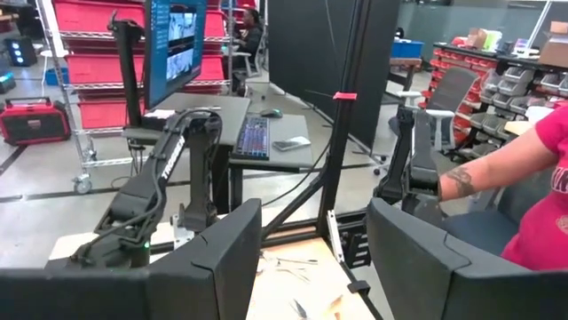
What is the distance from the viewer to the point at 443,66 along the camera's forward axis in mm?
3915

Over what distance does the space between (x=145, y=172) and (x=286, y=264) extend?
0.487 meters

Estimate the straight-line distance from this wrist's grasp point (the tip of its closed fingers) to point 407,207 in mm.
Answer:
629

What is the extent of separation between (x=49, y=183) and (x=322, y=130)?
9.062 feet

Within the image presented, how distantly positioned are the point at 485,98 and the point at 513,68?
38.1cm

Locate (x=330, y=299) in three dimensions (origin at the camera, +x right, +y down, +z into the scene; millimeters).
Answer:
(113, 348, 731)

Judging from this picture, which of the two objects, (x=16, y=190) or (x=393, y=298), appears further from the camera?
(x=16, y=190)

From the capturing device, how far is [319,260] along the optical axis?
83.9cm

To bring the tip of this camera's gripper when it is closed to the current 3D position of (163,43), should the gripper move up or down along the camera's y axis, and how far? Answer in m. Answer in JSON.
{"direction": "up", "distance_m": 0.489}

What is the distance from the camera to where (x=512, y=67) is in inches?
124.06

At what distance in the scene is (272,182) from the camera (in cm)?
272.9

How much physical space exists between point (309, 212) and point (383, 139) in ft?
9.370

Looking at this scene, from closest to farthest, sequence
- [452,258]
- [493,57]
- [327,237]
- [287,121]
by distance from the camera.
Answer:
[452,258] → [327,237] → [287,121] → [493,57]

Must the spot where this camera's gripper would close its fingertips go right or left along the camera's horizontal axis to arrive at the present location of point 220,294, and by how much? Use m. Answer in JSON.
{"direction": "left", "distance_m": 0.024}

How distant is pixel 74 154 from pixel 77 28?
1.406 m

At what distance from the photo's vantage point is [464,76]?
2.654 metres

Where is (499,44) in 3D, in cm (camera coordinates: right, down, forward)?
(284.2, -158.1, 379.1)

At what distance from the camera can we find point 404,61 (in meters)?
3.371

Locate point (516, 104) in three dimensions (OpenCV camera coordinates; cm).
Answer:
(249.8, -62.9, 307.6)

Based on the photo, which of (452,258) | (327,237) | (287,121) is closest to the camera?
(452,258)

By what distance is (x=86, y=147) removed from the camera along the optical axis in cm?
274.1

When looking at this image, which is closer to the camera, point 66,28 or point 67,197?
point 66,28

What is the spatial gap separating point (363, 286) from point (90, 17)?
2.429 m

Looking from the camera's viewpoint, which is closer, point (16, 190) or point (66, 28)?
point (66, 28)

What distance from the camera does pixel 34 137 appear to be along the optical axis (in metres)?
2.917

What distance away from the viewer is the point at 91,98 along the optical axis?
7.476ft

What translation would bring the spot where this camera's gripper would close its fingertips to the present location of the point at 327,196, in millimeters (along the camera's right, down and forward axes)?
(110, 82, 739)
